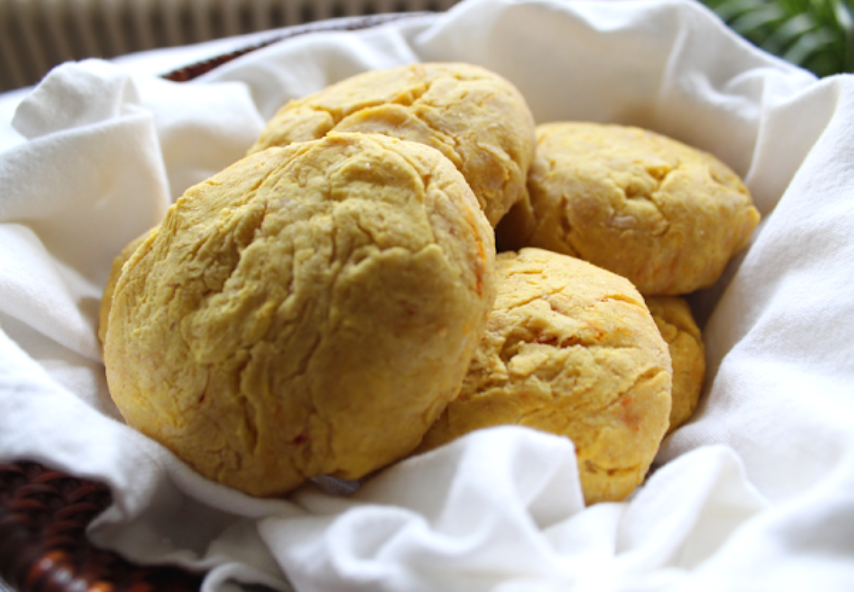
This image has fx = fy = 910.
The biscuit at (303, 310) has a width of 77 millimeters.
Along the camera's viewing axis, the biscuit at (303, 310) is 165 millimeters out.
